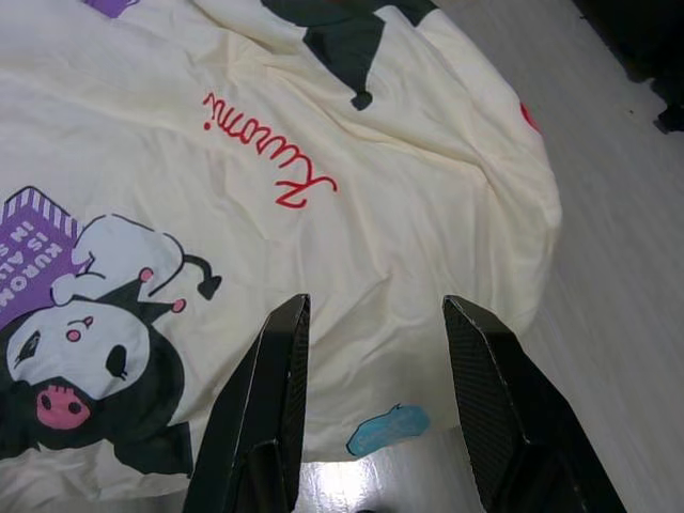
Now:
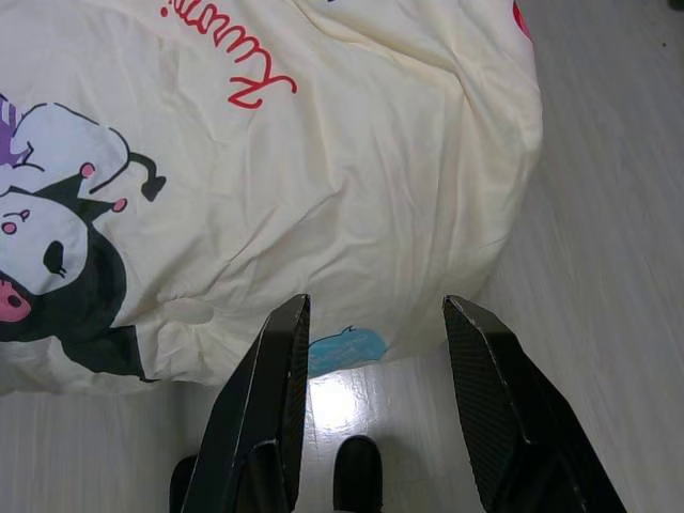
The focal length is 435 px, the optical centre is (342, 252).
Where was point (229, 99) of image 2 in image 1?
[276, 201]
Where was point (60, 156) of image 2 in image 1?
[120, 263]
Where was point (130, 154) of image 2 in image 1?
[185, 256]
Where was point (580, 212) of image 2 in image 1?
[583, 269]
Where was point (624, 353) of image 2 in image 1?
[651, 407]
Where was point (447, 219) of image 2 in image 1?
[485, 296]
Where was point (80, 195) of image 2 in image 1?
[140, 298]
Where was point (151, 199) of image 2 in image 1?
[208, 298]
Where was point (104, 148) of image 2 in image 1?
[160, 252]
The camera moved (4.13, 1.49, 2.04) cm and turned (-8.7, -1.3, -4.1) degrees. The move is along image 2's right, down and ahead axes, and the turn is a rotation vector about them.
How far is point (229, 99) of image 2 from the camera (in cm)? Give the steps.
Same point in image 1: (276, 201)
Lens distortion: small
Corrected for the turn = (276, 201) rotated by (8.7, 1.3, 4.1) degrees = (291, 128)
Parallax in x = 291 - 229 = 62 px
Pixels from centre = 291 - 342 = -51 px
Depth = (focal length · move right - pixels from centre · move ahead) / parallax = (435 · 4.13 - (-51) · 2.04) / 62 = (1796.55 - (-104.04)) / 62 = 1900.59 / 62 = 30.7 cm
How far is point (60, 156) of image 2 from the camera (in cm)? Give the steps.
Same point in image 1: (120, 263)
Lens distortion: small
Corrected for the turn = (120, 263) rotated by (8.7, 1.3, 4.1) degrees = (132, 181)
Parallax in x = 132 - 60 = 72 px
Pixels from centre = 132 - 342 = -210 px
Depth = (focal length · move right - pixels from centre · move ahead) / parallax = (435 · 4.13 - (-210) · 2.04) / 72 = (1796.55 - (-428.4)) / 72 = 2224.95 / 72 = 30.9 cm
